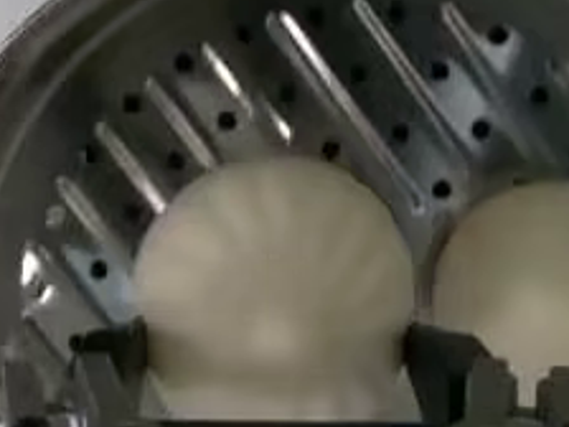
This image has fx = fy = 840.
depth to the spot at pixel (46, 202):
29.3 centimeters
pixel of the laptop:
Not visible
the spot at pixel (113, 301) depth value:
30.2 centimeters
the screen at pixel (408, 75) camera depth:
Not in view
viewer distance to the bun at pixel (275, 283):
22.9 centimeters
